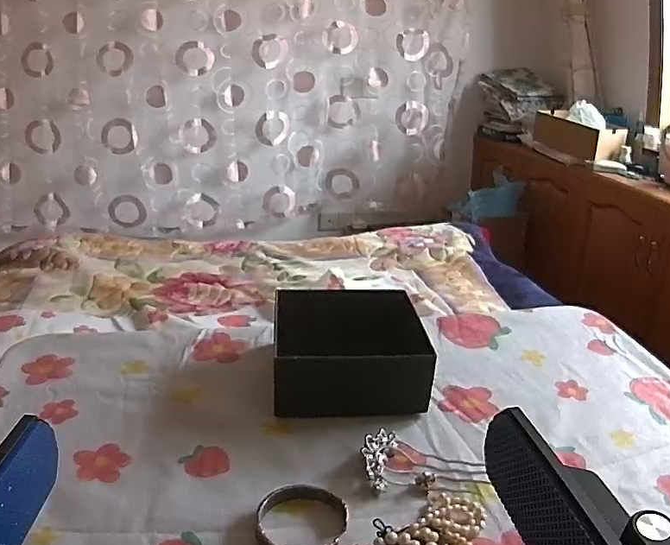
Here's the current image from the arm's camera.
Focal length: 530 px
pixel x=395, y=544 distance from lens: 0.279 metres.
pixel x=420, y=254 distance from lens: 1.475 metres.
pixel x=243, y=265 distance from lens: 1.405 metres.
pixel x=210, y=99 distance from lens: 2.027 metres.
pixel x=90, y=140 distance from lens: 1.941 metres.
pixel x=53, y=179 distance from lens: 1.951 metres.
